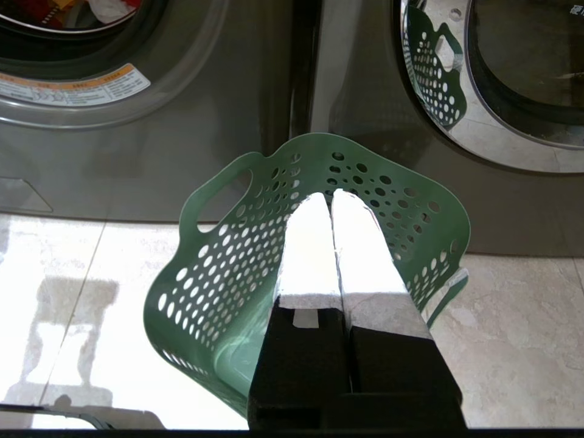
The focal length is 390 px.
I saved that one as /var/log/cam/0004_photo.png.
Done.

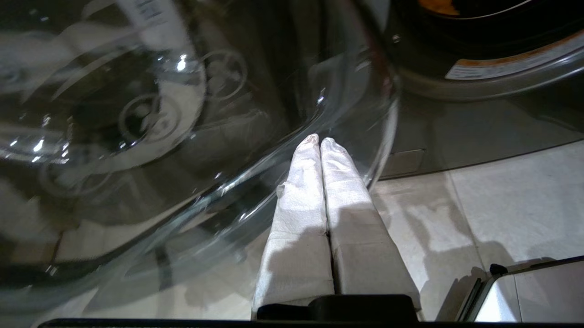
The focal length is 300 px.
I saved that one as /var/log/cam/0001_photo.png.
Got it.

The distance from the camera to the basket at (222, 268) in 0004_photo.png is 56.9 cm.
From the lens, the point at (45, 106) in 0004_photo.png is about 57.6 cm away.
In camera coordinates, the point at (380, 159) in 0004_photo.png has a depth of 54.0 cm.
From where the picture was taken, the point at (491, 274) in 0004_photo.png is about 76.3 cm away.
